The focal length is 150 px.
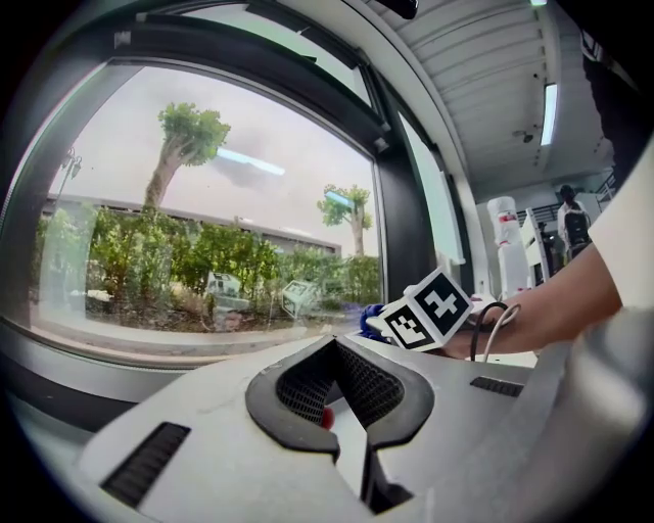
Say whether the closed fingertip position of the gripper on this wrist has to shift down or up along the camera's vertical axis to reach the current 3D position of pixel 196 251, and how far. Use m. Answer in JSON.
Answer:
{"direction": "up", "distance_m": 0.064}

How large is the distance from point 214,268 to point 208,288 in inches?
1.22

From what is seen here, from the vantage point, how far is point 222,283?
19.9cm

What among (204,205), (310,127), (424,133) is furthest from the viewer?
(424,133)

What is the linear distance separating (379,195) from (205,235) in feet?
1.571

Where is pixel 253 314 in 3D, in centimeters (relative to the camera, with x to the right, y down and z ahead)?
(-13.0, 9.0, 22.7)

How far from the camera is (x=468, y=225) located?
230.3cm

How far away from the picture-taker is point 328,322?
322 mm

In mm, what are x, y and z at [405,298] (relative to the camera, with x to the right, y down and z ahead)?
(74, 41, 150)

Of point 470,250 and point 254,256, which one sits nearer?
point 254,256

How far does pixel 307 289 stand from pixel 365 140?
1.687ft

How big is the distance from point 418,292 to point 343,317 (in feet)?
0.771

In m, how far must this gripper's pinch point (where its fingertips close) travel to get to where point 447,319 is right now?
0.111

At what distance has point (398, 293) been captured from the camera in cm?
41.4

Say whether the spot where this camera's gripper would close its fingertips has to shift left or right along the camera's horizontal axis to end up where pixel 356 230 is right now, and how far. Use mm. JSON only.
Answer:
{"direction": "right", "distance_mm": 52}

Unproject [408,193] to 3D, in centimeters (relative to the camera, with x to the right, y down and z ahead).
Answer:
(21.8, -19.2, 40.7)

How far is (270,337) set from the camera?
9.43 inches

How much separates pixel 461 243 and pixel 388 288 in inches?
83.12

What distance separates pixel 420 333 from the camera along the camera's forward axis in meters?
0.142

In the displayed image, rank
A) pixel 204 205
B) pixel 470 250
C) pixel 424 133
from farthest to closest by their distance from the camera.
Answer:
pixel 470 250, pixel 424 133, pixel 204 205

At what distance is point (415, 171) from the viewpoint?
15.82 inches

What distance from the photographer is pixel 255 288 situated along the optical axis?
0.764 feet

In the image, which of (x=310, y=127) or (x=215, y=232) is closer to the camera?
(x=215, y=232)

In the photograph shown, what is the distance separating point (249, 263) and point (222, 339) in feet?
0.421

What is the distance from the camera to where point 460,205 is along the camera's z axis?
2333 millimetres

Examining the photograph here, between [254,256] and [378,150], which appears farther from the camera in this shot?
[378,150]

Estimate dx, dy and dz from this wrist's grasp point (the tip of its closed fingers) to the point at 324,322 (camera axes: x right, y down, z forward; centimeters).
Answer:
(-2.8, 8.2, 20.6)
